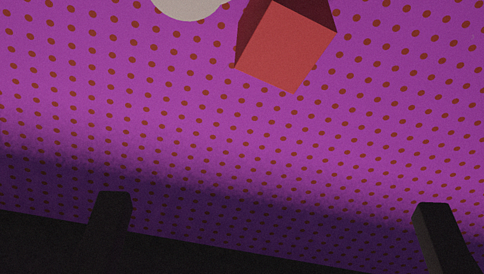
Compute the distance along the gripper's forward axis from the finger tips to point (116, 12). Measure in mm.
=> 208
At what distance from the camera does point (223, 268) appear? Measure in mm.
=> 520
Forward distance along the approach axis, fingertips to the block? Measure in mm.
=> 142
Along the viewing direction, how far away is point (419, 9)? Measure in mm.
=> 298
how far left-right is the block relative to the hand
Measure in mm.
=> 12 right
Which way should I jog the tool to line it up with point (116, 12), left or right?
=> left
